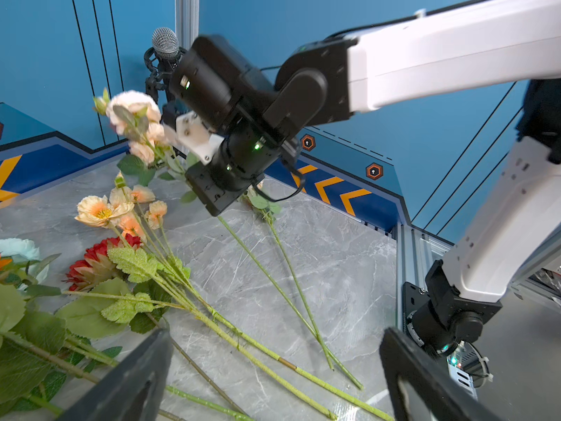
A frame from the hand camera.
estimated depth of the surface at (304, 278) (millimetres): 452
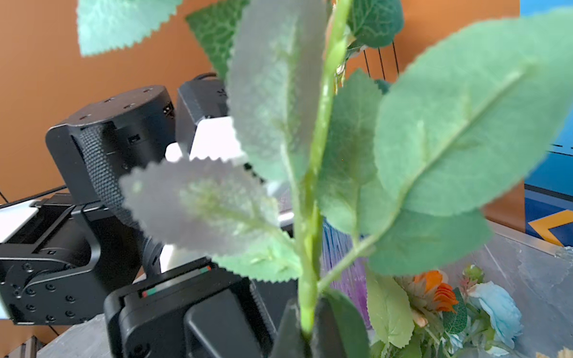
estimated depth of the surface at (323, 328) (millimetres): 85
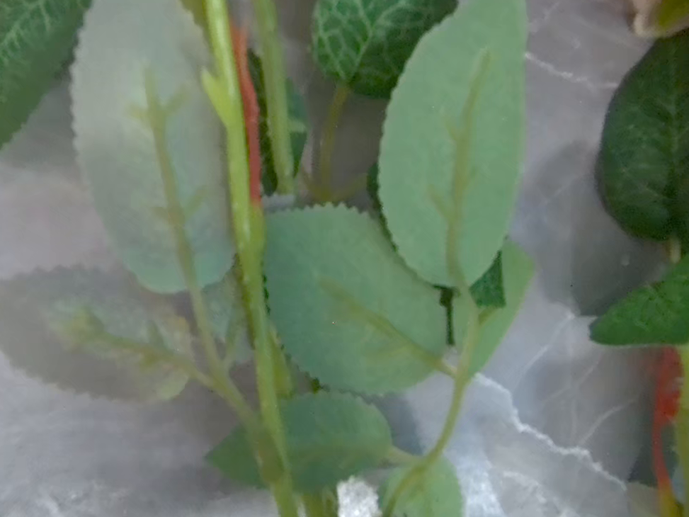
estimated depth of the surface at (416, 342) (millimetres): 93
